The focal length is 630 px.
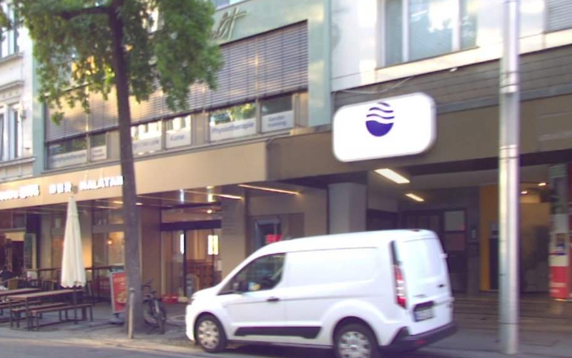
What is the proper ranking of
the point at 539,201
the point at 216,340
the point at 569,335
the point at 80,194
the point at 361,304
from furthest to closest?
the point at 539,201, the point at 80,194, the point at 569,335, the point at 216,340, the point at 361,304

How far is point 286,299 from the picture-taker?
9.08 m

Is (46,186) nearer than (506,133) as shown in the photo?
No

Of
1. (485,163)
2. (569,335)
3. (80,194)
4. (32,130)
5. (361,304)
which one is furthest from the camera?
(32,130)

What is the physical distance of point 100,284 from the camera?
751 inches

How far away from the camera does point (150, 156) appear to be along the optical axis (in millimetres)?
17935

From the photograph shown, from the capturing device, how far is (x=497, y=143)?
1057cm

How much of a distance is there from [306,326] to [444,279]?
79.2 inches

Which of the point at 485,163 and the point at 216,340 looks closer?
the point at 216,340

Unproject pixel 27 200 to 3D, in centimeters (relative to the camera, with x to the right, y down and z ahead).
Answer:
(-746, 55, 1742)

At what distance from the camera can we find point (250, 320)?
9418 mm

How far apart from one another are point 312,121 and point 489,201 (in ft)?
15.2

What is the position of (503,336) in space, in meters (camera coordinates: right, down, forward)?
(3.60, 2.59, 10.85)

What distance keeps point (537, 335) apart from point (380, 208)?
5.78 m

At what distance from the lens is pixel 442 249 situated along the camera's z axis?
9.31 meters

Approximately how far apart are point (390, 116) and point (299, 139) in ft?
6.40

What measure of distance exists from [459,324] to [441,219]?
7.57 metres

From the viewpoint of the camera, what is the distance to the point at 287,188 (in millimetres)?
15600

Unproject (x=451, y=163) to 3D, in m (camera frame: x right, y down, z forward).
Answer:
(3.03, -0.24, 12.28)

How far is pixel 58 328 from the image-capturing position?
43.0 ft

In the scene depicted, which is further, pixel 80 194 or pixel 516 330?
pixel 80 194

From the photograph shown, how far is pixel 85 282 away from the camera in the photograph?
13.5 metres

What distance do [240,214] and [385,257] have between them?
8.25 m
